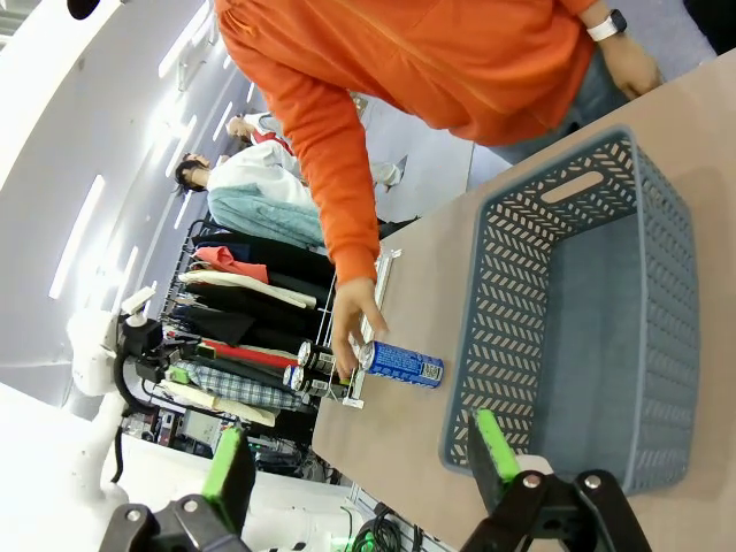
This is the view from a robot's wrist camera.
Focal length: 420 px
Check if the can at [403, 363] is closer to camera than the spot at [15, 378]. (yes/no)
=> Yes
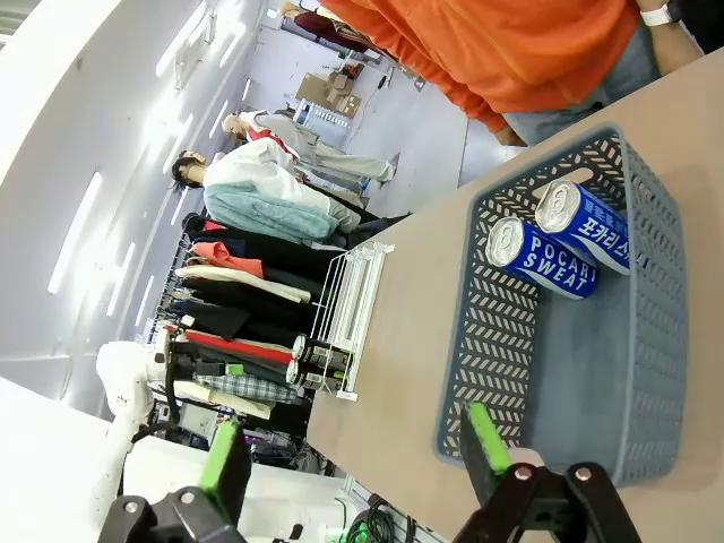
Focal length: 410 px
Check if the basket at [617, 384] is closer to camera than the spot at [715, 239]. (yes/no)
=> No
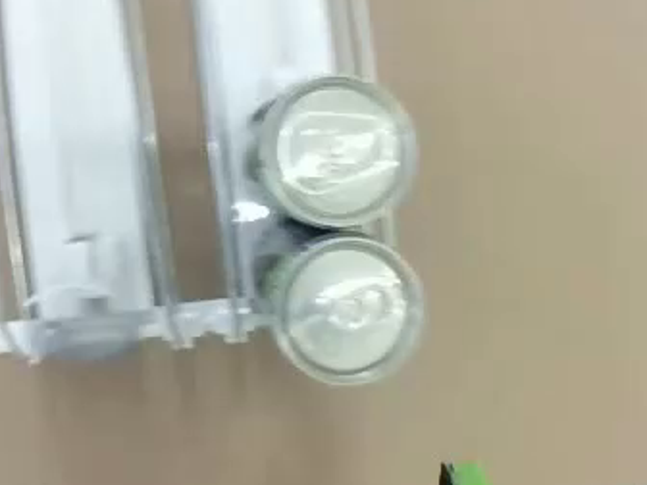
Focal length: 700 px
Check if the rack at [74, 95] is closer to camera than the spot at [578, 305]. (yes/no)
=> Yes
